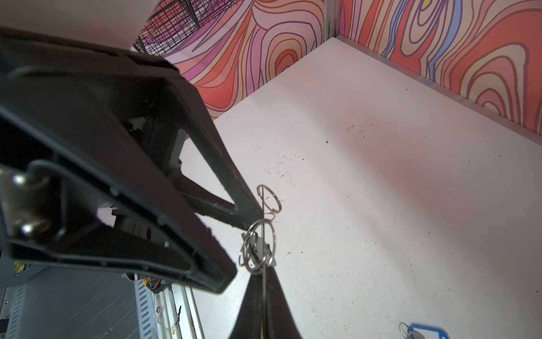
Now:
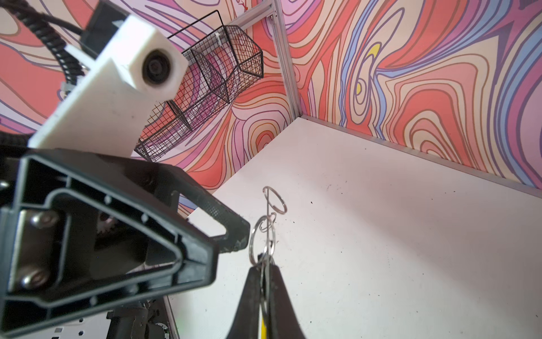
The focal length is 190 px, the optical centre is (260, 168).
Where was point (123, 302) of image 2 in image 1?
moved
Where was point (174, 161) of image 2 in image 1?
[178, 69]
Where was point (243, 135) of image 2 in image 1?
[262, 50]
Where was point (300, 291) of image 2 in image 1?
[297, 224]
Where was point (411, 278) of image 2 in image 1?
[414, 233]
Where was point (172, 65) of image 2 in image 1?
moved
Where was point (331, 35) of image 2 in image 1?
out of view
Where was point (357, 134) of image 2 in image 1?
[401, 70]
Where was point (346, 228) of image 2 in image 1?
[358, 174]
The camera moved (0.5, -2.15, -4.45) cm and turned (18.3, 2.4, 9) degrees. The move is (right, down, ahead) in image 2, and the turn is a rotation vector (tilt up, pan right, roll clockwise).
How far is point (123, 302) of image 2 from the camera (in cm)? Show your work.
In image 1: it moved, so can't triangulate
Depth ≈ 7.4 cm
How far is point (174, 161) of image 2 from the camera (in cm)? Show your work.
In image 1: (178, 69)
Lens distortion: small, but non-square pixels can throw off triangulation
Depth ≈ 61.9 cm
